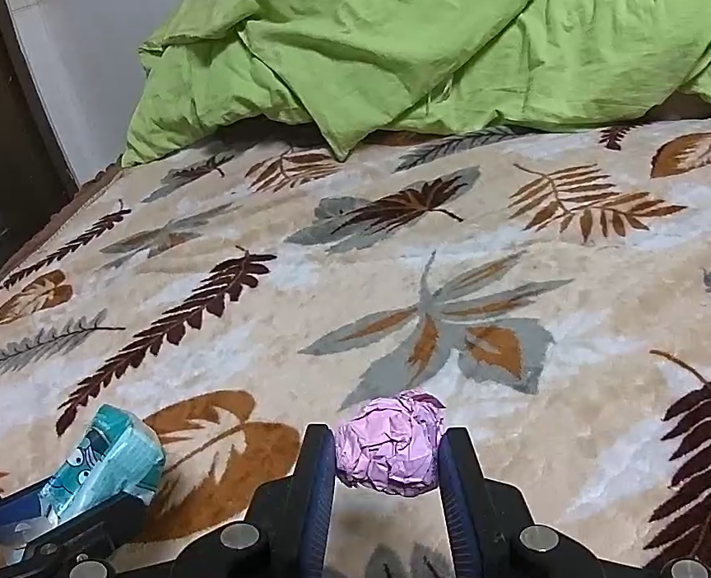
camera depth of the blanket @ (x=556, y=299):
313 millimetres
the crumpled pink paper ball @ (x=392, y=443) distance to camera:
121 millimetres
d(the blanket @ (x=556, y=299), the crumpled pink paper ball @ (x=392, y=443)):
229 millimetres
